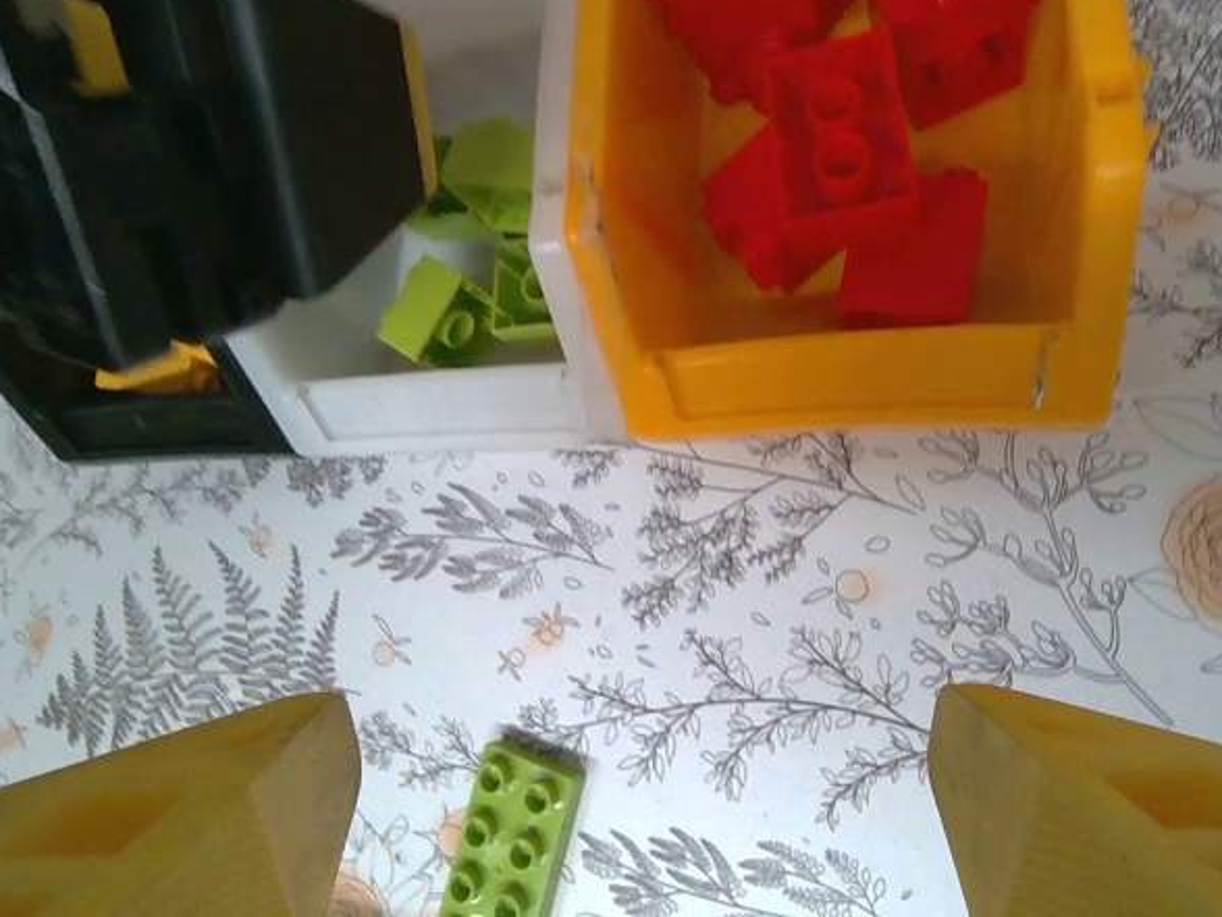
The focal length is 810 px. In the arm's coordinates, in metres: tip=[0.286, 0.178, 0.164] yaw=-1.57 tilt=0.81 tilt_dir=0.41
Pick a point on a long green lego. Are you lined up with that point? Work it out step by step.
Long green lego: at (514, 834)
Spot straight below the gripper: (843, 682)
Error right in the picture ≈ -0.098 m
Error up in the picture ≈ -0.042 m
Picture right, in the arm's axes = (cos(yaw), sin(yaw)) = (cos(-1.57), sin(-1.57)) = (0.001, -1.000)
Picture up, in the arm's axes = (-sin(yaw), cos(yaw)) = (1.000, 0.001)
Move = error right × picture right + error up × picture up = -0.098 × (0.001, -1.000) + (-0.042) × (1.000, 0.001) = (-0.042, 0.098) m
Target = tip + move = (0.286, 0.178) + (-0.042, 0.098) = (0.244, 0.276) m
Length of the move = √((-0.042)² + 0.098²) = 0.107 m
Lined up (within 0.02 m)? 0.107 ≥ 0.02, so no
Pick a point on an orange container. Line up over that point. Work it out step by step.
Orange container: at (857, 387)
Spot straight below the gripper: (843, 682)
Error right in the picture ≈ 0.015 m
Error up in the picture ≈ 0.071 m
Picture right, in the arm's axes = (cos(yaw), sin(yaw)) = (cos(-1.57), sin(-1.57)) = (0.001, -1.000)
Picture up, in the arm's axes = (-sin(yaw), cos(yaw)) = (1.000, 0.001)
Move = error right × picture right + error up × picture up = 0.015 × (0.001, -1.000) + 0.071 × (1.000, 0.001) = (0.071, -0.015) m
Target = tip + move = (0.286, 0.178) + (0.071, -0.015) = (0.357, 0.163) m
Length of the move = √(0.071² + (-0.015)²) = 0.073 m
Lined up to begin with (within 0.02 m)? 0.073 ≥ 0.02, so no
